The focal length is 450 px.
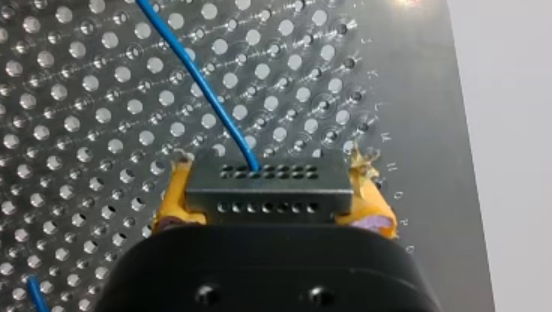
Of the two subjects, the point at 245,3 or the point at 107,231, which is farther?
the point at 107,231

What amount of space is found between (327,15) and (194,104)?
0.094 m

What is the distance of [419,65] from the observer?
0.875 ft

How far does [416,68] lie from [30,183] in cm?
24.8

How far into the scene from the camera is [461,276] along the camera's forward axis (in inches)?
12.21

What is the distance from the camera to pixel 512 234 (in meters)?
0.312

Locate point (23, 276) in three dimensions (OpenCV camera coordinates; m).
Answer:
(-0.171, 0.082, 0.303)

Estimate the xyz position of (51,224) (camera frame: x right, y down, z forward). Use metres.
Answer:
(-0.148, 0.045, 0.294)

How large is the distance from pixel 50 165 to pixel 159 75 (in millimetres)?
92

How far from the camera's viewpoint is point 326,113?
274mm

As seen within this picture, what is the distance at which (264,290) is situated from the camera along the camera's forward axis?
77 mm

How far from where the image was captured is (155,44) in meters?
0.259

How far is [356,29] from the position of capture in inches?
10.22

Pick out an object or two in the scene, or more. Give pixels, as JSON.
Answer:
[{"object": "blue cable", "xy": [191, 63]}, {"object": "grey connector", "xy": [266, 182]}]

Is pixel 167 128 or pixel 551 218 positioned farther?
pixel 551 218

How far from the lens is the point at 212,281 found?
0.078m

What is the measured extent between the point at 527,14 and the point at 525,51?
2.2cm

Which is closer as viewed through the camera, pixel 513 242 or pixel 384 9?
pixel 384 9
